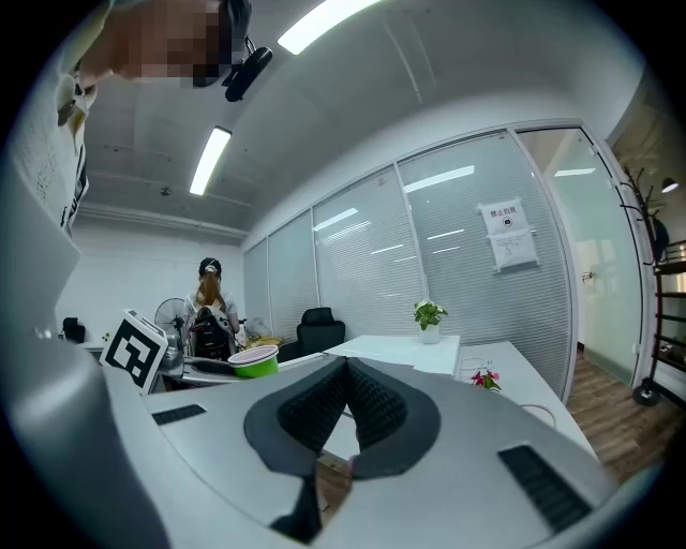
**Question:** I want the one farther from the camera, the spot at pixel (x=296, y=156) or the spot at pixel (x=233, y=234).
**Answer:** spot at pixel (x=233, y=234)

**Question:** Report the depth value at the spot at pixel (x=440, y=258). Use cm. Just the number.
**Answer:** 114

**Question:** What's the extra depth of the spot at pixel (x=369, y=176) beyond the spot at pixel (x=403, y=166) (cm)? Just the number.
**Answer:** 20

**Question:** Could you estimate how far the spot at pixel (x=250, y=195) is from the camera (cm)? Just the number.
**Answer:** 303

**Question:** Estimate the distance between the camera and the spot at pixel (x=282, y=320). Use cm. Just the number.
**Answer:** 220

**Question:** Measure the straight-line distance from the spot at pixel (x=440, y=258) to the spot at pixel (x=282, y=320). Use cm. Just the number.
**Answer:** 210

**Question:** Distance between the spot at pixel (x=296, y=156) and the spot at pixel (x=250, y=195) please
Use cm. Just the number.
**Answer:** 147

